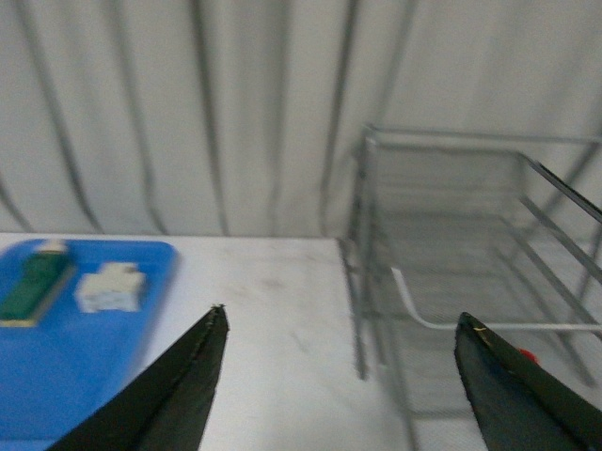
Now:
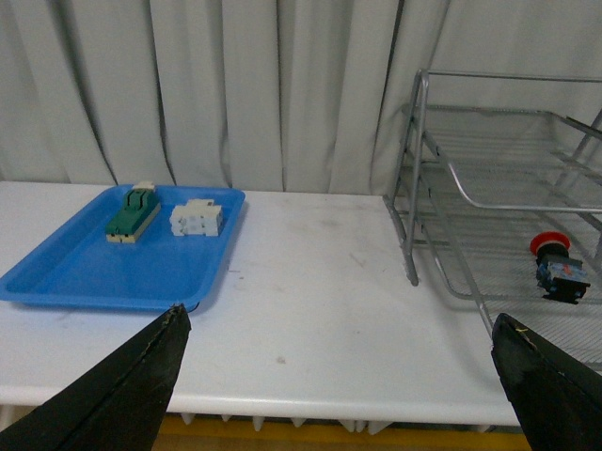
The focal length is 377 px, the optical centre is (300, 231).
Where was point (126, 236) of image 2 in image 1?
[22, 319]
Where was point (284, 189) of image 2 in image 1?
[225, 233]
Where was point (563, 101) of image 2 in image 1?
[536, 144]
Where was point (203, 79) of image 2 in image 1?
[114, 120]
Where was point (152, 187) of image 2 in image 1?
[61, 247]
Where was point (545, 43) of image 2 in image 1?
[516, 82]
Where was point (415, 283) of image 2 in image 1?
[363, 375]
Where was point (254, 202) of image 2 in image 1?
[188, 254]
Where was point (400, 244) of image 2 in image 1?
[350, 314]
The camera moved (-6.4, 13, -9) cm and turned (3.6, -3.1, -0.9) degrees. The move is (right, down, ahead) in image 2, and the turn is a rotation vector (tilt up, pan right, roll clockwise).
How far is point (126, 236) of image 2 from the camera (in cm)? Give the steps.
In image 1: (22, 319)
Lens distortion: small
With the camera's turn undone = (22, 319) rotated by (-3.6, 3.1, 0.9) degrees = (47, 336)
Disparity in y = 336 - 236 = 100 px
Pixels from centre = 336 - 231 = 105 px
Depth = (focal length * move down - pixels from centre * move ahead) / disparity = (377 * 13 - 105 * (-9)) / 100 = (4901 - (-945)) / 100 = 5846 / 100 = 58.5 cm
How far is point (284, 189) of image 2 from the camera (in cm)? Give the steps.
In image 1: (225, 233)
Lens distortion: small
With the camera's turn undone = (225, 233) rotated by (-3.6, 3.1, 0.9) degrees = (246, 256)
Disparity in y = 256 - 189 = 67 px
Pixels from centre = 256 - 231 = 25 px
Depth = (focal length * move down - pixels from centre * move ahead) / disparity = (377 * 13 - 25 * (-9)) / 67 = (4901 - (-225)) / 67 = 5126 / 67 = 76.5 cm
